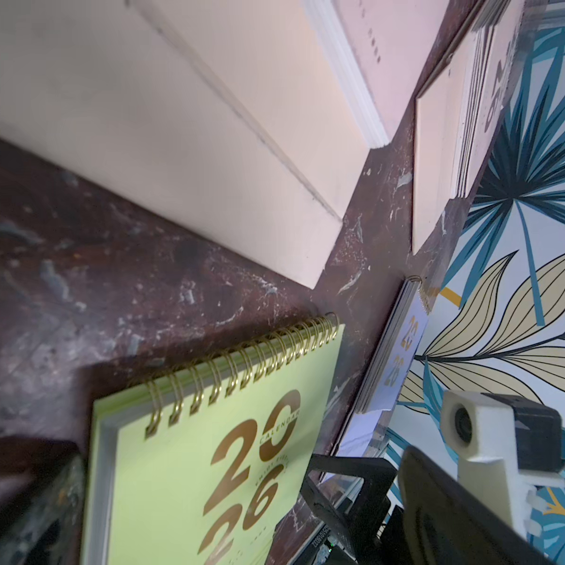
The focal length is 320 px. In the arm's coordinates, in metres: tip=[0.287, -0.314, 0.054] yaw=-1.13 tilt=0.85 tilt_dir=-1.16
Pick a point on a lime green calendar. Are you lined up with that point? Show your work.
Lime green calendar: pixel (202, 440)
Spot straight below the gripper: (194, 419)
Gap right in the image ≈ 0.003 m
Gap up in the image ≈ -0.012 m
Image right, in the arm's axes = (cos(yaw), sin(yaw)) = (cos(-1.13), sin(-1.13)) = (0.427, -0.904)
Image up, in the arm's axes = (-sin(yaw), cos(yaw)) = (0.904, 0.427)
Move = gap right · image right + gap up · image up = 0.003 · (0.427, -0.904) + (-0.012) · (0.904, 0.427) = (-0.010, -0.008) m
Goal = tip + move = (0.287, -0.314) + (-0.010, -0.008) = (0.277, -0.322) m
Length of the move = √((-0.010)² + (-0.008)²) = 0.013 m
Lined up (within 0.02 m)? 0.013 < 0.02, so yes
